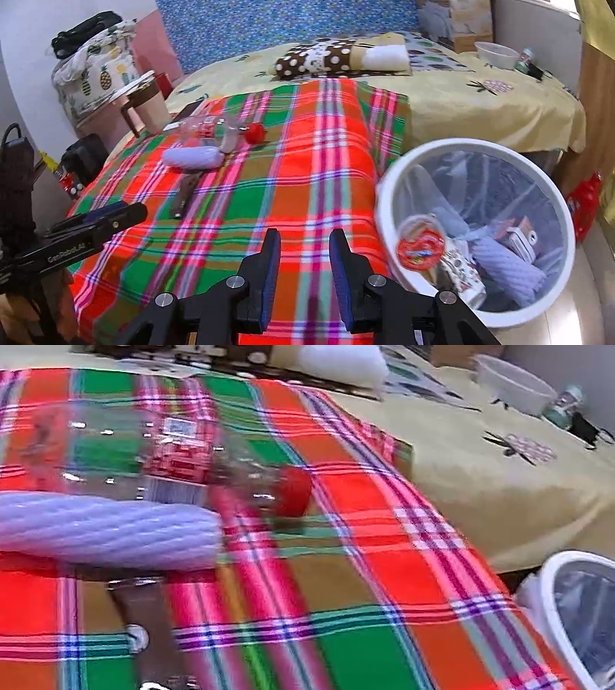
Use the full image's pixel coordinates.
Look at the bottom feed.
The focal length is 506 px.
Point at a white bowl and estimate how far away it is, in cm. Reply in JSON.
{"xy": [515, 384], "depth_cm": 99.3}
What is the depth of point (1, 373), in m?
0.402
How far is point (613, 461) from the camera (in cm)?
88.4
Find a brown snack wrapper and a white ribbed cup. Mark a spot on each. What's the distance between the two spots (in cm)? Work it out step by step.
Brown snack wrapper: pixel (163, 666), depth ≈ 20.3 cm
White ribbed cup: pixel (106, 527), depth ≈ 22.7 cm
Difference across the image ≈ 6.8 cm
Depth difference = 22.7 − 20.3 = 2.4 cm
Total distance = √(difference across the image² + depth difference²) = √(6.8² + 2.4²) = 7.2 cm
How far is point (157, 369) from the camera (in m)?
0.696
